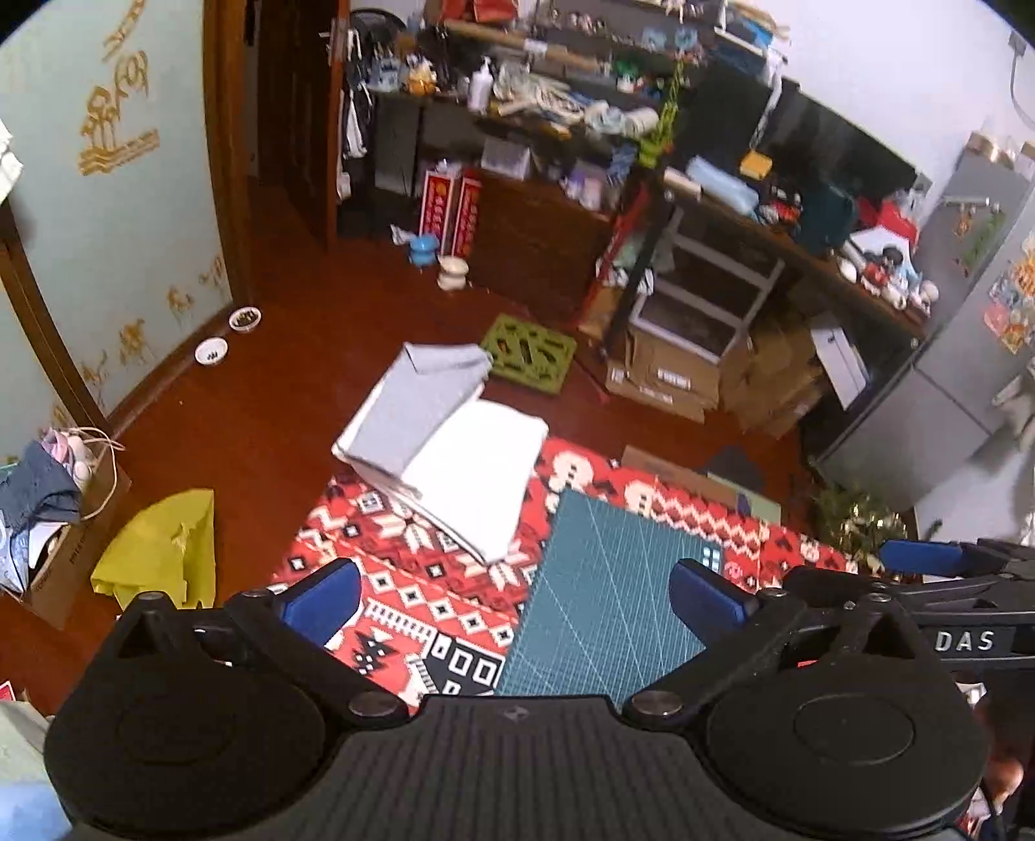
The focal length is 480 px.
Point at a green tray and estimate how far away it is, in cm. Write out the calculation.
Pixel: (528, 353)
Opposite edges: (481, 338), (569, 368)
Span in pixels = sqrt((569 - 481)^2 + (368 - 338)^2) = 93 px
True span: about 31.8 cm
Depth = focal length * true span / span in pixels = 480 * 31.8 / 93 = 164.1 cm
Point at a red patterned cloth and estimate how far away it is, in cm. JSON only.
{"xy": [414, 583], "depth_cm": 60.3}
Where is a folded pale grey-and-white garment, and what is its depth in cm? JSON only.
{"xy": [447, 440], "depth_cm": 70.7}
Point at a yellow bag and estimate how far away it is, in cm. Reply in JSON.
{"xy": [162, 557], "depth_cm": 77.1}
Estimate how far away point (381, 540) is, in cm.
62.8
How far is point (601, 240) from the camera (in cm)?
152.0
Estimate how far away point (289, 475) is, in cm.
117.6
